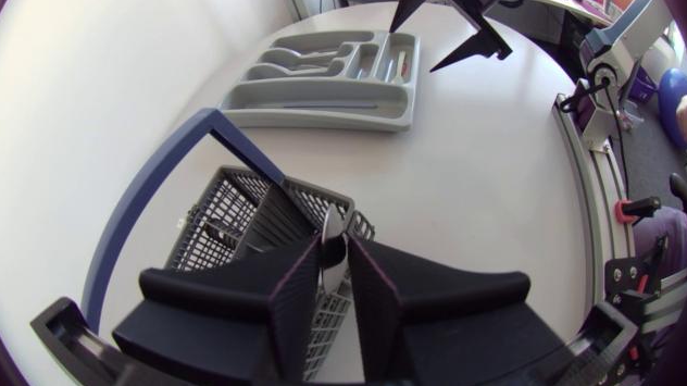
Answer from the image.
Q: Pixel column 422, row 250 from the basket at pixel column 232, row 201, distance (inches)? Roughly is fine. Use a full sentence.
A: In the real scene, pixel column 422, row 250 and the basket at pixel column 232, row 201 are separated by 8 inches, point to point.
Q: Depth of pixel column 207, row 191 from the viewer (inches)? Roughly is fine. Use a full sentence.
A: From the look of it, pixel column 207, row 191 is 9 inches from the camera.
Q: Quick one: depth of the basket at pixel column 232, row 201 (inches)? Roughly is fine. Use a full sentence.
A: The basket at pixel column 232, row 201 appears at a camera distance of 10 inches.
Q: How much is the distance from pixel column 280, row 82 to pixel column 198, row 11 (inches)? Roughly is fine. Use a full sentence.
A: The actual distance between pixel column 280, row 82 and pixel column 198, row 11 is close to 21 inches.
